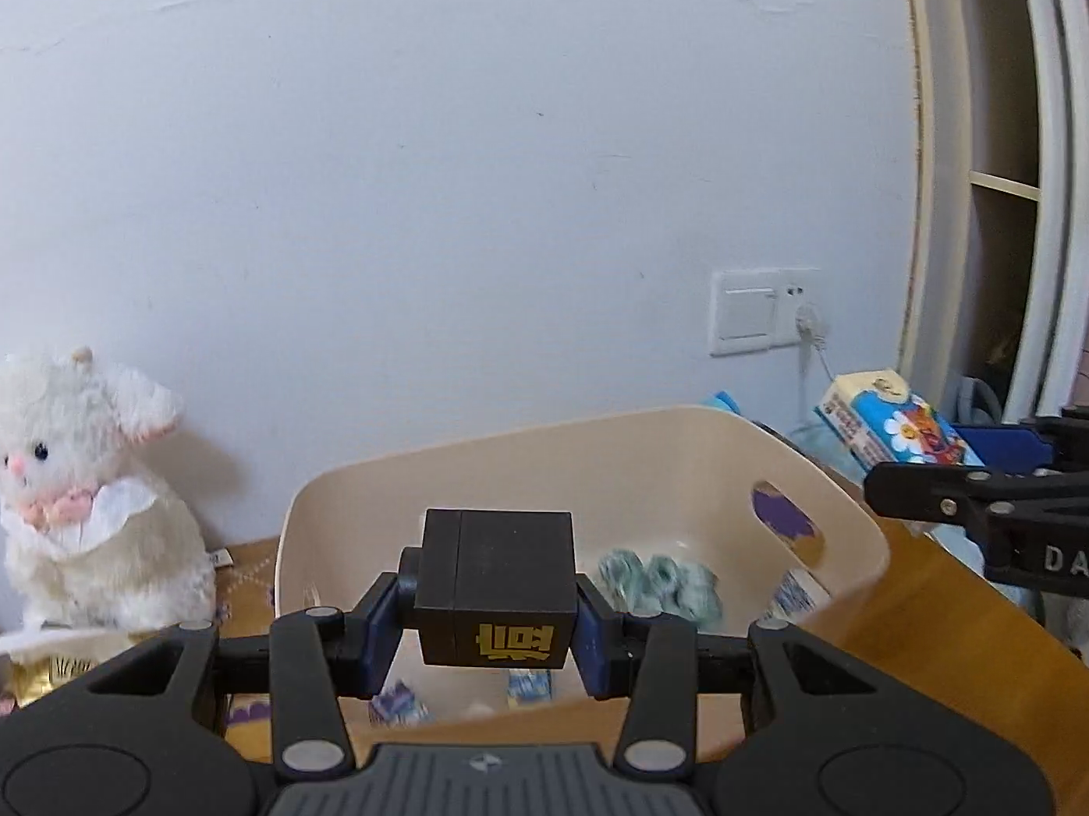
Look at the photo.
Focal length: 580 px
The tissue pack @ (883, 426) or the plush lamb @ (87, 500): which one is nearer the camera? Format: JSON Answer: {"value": "tissue pack"}
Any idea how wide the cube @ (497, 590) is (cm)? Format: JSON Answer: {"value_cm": 3.7}
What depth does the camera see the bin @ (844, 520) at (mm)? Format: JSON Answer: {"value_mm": 278}
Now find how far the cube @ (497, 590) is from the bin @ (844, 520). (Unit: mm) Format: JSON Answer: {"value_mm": 246}
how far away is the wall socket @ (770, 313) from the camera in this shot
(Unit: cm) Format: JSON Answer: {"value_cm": 56.6}
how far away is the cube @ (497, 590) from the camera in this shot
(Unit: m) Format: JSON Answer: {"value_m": 0.130}
